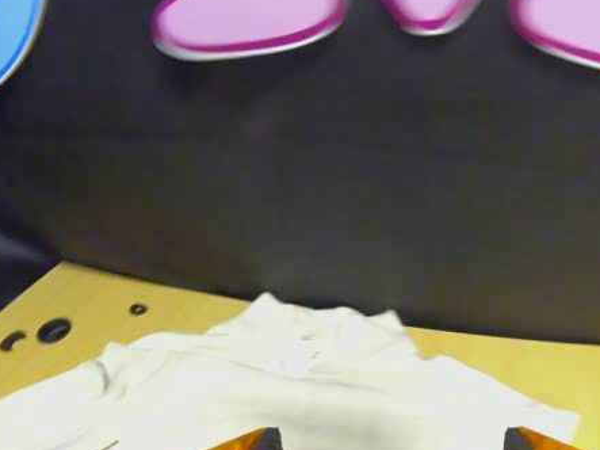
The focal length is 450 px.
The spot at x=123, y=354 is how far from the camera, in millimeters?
about 457 mm
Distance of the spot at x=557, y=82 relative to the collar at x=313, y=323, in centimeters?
about 36.6 cm
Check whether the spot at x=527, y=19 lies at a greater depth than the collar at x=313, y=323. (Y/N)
N
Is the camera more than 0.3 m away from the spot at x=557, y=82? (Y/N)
N
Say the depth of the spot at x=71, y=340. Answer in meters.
about 0.506 m
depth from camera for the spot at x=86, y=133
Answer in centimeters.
about 39.8 cm
